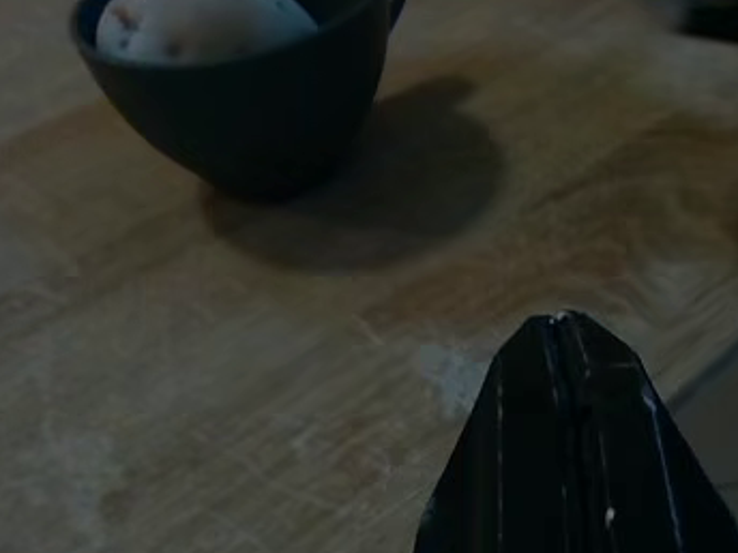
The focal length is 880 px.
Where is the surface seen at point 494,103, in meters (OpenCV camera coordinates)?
(0.048, -0.066, 0.332)

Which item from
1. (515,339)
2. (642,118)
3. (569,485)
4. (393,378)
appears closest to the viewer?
(569,485)

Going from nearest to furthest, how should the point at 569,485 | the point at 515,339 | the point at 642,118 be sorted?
1. the point at 569,485
2. the point at 515,339
3. the point at 642,118

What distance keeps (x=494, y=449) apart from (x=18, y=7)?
462mm

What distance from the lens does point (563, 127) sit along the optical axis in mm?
314

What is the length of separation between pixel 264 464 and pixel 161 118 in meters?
0.11

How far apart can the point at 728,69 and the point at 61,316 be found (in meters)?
0.25

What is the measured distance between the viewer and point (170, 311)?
272mm

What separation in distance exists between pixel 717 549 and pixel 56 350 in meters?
0.23

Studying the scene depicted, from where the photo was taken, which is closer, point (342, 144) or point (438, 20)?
point (342, 144)

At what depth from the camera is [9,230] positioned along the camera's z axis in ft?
1.05

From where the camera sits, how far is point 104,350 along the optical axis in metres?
0.26

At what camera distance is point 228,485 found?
22.0 cm

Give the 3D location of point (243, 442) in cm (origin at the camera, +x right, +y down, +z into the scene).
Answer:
(-3.0, 4.1, 22.9)

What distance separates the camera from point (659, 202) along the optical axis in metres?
0.27

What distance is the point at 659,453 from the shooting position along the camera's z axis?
0.08m

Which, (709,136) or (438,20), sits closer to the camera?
(709,136)

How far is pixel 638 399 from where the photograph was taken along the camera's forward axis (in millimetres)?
82

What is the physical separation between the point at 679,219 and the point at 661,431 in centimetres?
20.2

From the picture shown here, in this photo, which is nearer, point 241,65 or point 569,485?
point 569,485

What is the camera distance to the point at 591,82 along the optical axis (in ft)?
1.10

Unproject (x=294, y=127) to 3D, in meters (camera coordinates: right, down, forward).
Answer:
(-0.022, -0.046, 0.276)
